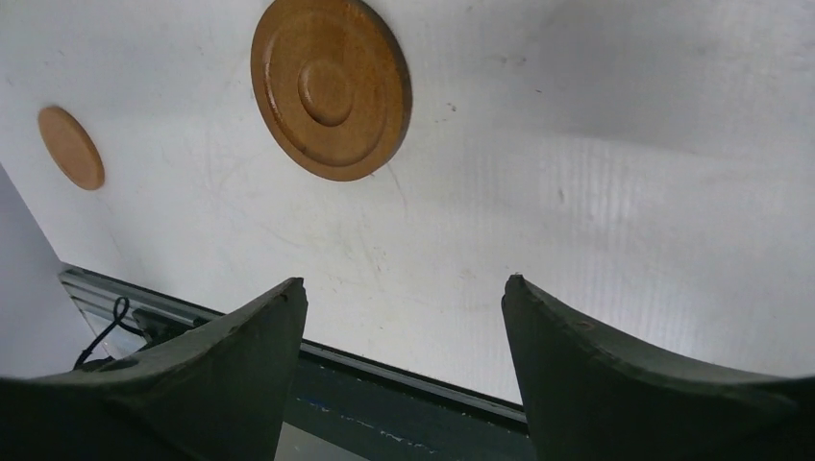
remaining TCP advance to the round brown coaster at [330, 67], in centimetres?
14.4 cm

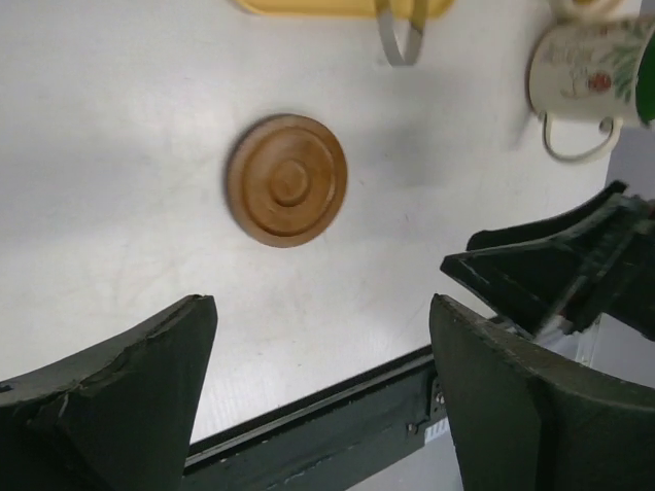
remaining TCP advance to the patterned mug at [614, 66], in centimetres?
31.4 cm

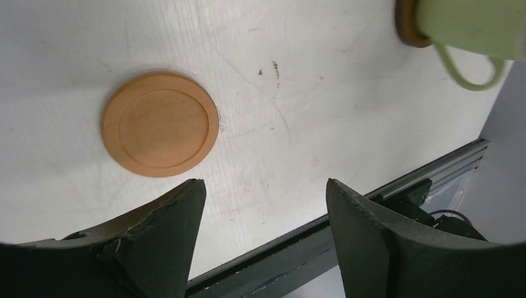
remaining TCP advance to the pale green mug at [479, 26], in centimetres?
15.3 cm

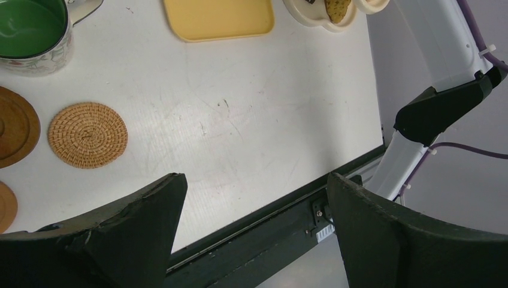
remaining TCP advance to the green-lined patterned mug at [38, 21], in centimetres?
26.8 cm

